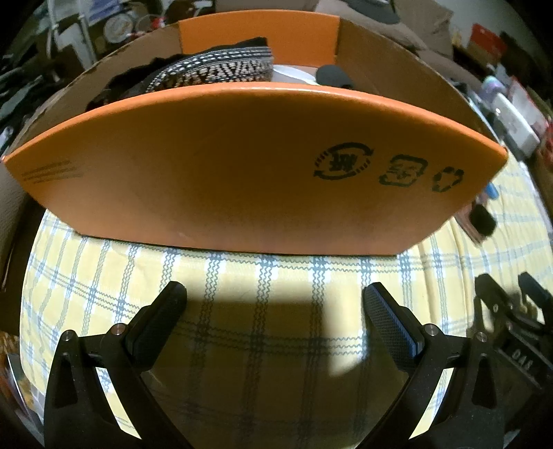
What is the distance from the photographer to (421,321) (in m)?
0.099

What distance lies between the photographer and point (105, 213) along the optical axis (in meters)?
0.087

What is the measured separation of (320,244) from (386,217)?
0.121ft

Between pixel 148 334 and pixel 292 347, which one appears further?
pixel 292 347

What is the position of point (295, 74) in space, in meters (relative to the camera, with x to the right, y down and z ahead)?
(0.020, -0.147, 0.174)

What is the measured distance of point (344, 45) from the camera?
0.201 metres

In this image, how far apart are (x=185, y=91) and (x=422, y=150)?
2.47 inches

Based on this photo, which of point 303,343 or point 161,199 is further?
point 303,343

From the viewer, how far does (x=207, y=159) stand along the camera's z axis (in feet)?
0.185

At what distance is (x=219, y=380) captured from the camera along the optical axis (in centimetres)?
8.6

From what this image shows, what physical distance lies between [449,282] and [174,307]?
0.565 feet

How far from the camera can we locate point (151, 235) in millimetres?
106

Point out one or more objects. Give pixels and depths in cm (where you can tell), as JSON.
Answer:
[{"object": "orange cardboard box", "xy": [242, 166], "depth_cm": 5.9}, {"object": "patterned strap", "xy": [214, 71]}]

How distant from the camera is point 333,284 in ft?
0.368

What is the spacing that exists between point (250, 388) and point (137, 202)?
0.104 meters

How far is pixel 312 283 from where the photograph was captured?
0.370 ft

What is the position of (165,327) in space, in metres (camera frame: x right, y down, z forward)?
(-0.050, 0.048, 0.080)

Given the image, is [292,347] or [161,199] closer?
[161,199]
